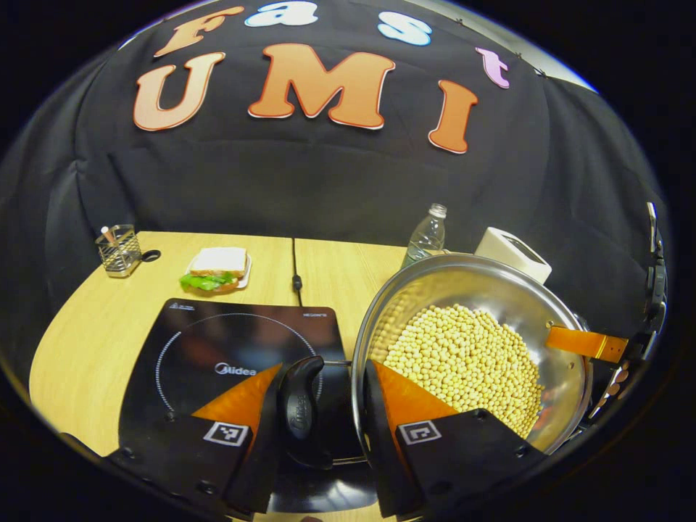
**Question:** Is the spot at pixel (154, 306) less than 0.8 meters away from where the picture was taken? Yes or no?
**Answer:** yes

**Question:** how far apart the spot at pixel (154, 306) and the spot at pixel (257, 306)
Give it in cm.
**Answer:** about 21.8 centimeters

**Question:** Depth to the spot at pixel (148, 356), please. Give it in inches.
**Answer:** about 7.4 inches

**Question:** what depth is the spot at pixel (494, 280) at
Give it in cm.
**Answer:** about 23.4 centimeters

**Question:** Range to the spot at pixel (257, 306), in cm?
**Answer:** about 33.0 centimeters

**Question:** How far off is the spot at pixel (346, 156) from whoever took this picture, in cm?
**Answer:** about 54.3 centimeters

